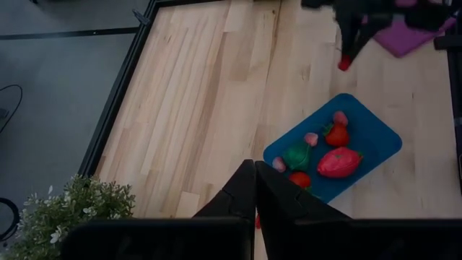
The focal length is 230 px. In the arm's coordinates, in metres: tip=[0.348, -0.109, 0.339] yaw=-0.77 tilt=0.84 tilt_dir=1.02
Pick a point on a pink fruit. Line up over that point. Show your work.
Pink fruit: at (341, 119)
Where the gripper would land: (285, 229)
Error right in the picture ≈ 0.119 m
Error up in the picture ≈ 0.181 m
Picture right, in the arm's axes = (cos(yaw), sin(yaw)) = (cos(-0.77), sin(-0.77)) = (0.718, -0.696)
Picture up, in the arm's axes = (-sin(yaw), cos(yaw)) = (0.696, 0.718)
Move = error right × picture right + error up × picture up = 0.119 × (0.718, -0.696) + 0.181 × (0.696, 0.718) = (0.211, 0.047) m
New position = tip + move = (0.348, -0.109) + (0.211, 0.047) = (0.559, -0.062) m
Length of the move = √(0.211² + 0.047²) = 0.216 m
Lined up before moving (within 0.02 m)? 0.216 ≥ 0.02, so no
